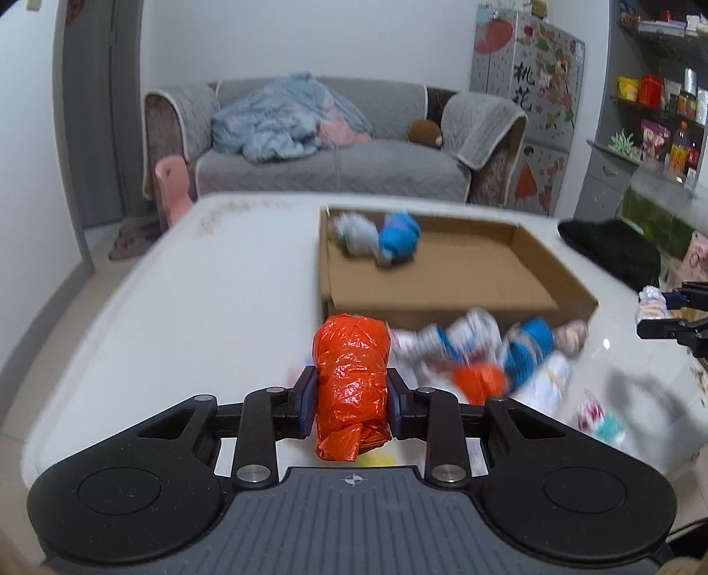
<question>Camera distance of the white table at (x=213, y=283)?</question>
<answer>37.9 centimetres</answer>
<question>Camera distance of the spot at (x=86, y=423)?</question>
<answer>20.0 centimetres</answer>
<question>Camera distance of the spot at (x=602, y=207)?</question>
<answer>128.3 centimetres</answer>
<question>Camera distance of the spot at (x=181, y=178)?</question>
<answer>108.7 centimetres</answer>
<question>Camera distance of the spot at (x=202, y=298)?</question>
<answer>35.4 centimetres</answer>
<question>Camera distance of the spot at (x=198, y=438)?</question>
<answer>7.1 centimetres</answer>
